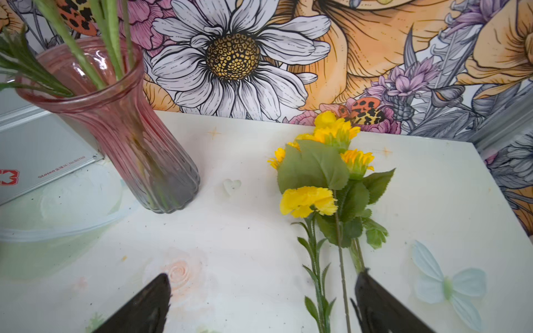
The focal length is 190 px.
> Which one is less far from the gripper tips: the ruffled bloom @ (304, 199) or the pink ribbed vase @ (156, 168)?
the ruffled bloom
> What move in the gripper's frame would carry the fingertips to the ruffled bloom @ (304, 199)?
right: 2.1 inches, then down: 1.8 inches, then forward: 5.5 inches
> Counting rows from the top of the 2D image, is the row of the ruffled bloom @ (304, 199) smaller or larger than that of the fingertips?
smaller
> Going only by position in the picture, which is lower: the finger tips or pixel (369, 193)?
the finger tips
